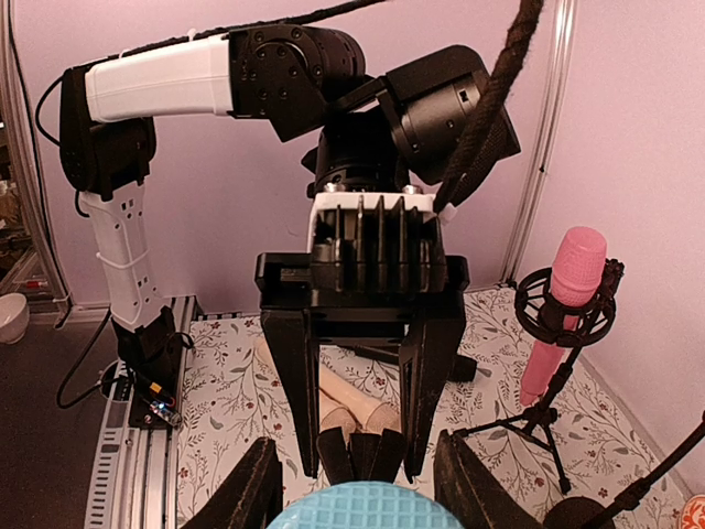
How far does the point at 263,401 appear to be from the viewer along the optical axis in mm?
525

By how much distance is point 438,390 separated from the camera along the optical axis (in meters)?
0.157

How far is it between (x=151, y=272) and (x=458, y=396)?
483 millimetres

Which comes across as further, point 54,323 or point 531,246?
point 531,246

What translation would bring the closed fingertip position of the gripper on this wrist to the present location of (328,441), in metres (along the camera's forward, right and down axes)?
(0.058, -0.012, 0.026)

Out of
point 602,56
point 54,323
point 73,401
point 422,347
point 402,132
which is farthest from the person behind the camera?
point 54,323

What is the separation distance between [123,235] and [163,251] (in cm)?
32.2

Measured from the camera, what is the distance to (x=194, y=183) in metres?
0.613

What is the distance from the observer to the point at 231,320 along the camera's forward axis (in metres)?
0.677

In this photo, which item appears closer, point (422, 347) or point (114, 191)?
point (422, 347)

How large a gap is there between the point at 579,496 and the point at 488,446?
0.161 meters

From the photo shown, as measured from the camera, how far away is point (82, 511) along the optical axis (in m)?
0.319

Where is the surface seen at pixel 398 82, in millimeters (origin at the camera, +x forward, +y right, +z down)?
(185, 24, -97)

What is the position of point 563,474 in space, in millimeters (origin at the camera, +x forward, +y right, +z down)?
(403, 287, 290)

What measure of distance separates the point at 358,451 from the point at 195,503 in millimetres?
367

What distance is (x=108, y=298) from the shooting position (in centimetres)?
67.2

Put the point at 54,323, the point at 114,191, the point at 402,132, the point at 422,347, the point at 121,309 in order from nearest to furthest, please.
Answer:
the point at 422,347 < the point at 402,132 < the point at 114,191 < the point at 121,309 < the point at 54,323

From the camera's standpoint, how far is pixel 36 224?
532mm

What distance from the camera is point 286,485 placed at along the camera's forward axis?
70 millimetres

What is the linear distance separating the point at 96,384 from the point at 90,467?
0.508 feet

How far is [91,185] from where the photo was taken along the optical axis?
0.993ft

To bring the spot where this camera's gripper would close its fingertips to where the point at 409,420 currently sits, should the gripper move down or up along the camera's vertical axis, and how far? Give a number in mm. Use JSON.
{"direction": "down", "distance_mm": 19}

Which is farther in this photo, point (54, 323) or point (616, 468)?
point (54, 323)

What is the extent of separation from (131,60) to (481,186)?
687mm

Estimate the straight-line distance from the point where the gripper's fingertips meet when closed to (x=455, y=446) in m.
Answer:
0.027

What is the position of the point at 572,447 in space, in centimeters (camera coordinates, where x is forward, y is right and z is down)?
(45.9, 33.4, 28.3)

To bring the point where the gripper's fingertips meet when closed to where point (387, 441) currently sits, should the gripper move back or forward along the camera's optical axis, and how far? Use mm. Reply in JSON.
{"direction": "forward", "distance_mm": 60}
